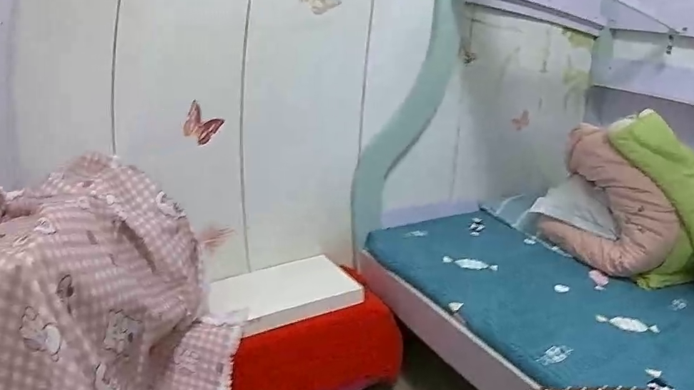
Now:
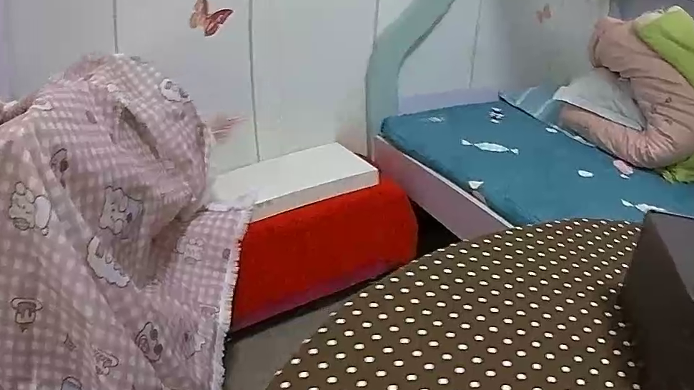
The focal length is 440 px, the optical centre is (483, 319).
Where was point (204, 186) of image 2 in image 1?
[198, 300]
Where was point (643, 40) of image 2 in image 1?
[616, 148]
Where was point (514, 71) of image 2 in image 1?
[494, 179]
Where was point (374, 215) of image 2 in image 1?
[360, 332]
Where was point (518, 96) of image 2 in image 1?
[498, 206]
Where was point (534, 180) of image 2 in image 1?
[512, 299]
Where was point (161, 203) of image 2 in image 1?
[159, 322]
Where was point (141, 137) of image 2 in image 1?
[139, 250]
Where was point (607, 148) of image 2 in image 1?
[583, 258]
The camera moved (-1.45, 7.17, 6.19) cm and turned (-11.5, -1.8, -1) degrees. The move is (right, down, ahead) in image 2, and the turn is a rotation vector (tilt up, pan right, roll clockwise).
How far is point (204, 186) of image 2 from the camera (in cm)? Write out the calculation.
Match in image 1: (198, 300)
Lens distortion: too large to triangulate
Depth ≈ 84.6 cm
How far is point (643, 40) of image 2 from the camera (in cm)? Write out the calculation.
Match in image 1: (616, 148)
Lens distortion: too large to triangulate
Depth ≈ 110.2 cm
